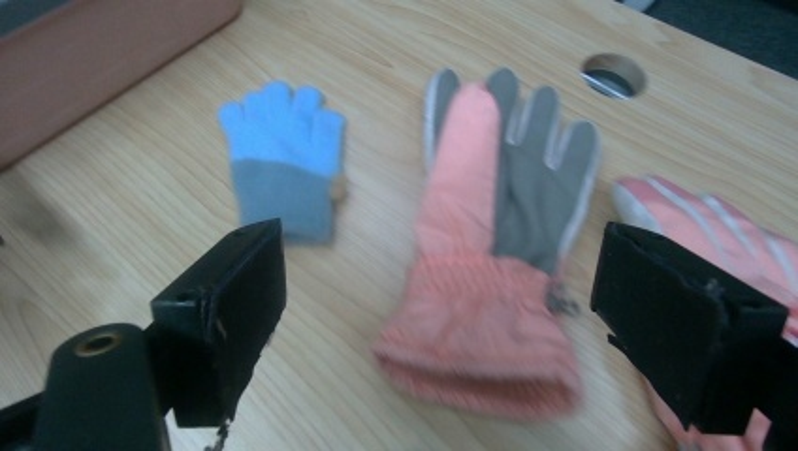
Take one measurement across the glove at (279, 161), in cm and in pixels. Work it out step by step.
Physical size ~ 7.2 cm
Edges: (230, 161), (339, 161)
Size in pixels = 339 - 230 = 109 px
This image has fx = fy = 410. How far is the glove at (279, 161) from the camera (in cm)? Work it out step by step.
Distance = focal length * physical size / size in pixels = 410 * 7.2 / 109 = 27.1 cm
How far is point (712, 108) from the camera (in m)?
0.298
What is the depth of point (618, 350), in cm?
22.1
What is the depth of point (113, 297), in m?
0.236
